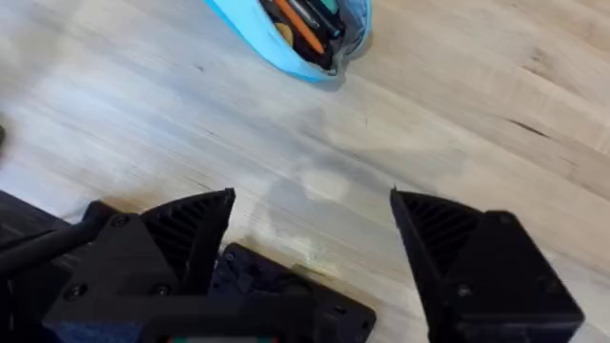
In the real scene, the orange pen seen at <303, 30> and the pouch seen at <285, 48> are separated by 5.3 cm, point to point.
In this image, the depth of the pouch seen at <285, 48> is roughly 32.9 cm.
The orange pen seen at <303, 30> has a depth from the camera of 36.7 cm.
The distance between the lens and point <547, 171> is 41.1 cm.
